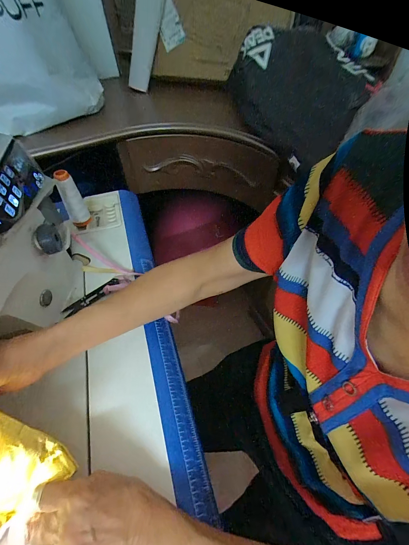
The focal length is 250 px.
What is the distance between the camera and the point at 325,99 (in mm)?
620

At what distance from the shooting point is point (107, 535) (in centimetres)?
21.6

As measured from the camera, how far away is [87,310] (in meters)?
0.306

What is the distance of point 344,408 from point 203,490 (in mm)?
186

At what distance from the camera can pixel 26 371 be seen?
0.264 meters

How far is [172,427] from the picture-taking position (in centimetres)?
31.1

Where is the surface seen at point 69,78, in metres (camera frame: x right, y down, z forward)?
(-0.345, -0.497, 0.630)

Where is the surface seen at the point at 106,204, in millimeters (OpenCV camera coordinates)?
(-232, -162, 587)

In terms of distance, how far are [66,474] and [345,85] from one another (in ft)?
2.913

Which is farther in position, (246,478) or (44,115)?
(44,115)

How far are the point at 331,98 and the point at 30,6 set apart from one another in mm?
689

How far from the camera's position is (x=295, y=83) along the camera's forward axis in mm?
605

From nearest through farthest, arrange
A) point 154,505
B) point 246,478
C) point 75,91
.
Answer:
point 154,505, point 246,478, point 75,91

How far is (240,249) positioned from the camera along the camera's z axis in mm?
313

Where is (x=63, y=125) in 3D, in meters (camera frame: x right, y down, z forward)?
(-0.382, -0.399, 0.667)

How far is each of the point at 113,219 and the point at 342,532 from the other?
25.10 inches

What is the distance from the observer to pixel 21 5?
50.3 cm

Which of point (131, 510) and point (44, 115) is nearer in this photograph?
point (131, 510)

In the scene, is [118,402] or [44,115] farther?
[44,115]

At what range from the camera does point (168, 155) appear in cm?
78.8

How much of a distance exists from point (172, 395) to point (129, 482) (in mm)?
102

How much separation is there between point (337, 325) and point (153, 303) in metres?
0.224

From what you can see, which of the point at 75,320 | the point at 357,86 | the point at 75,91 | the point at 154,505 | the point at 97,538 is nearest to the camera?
the point at 97,538
